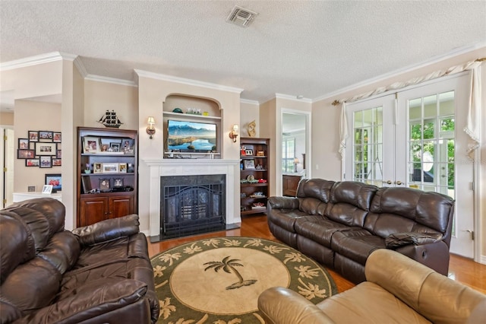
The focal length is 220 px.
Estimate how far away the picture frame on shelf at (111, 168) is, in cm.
389.5
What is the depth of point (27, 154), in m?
3.775
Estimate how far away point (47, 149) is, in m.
3.908
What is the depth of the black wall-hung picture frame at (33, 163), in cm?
383.0
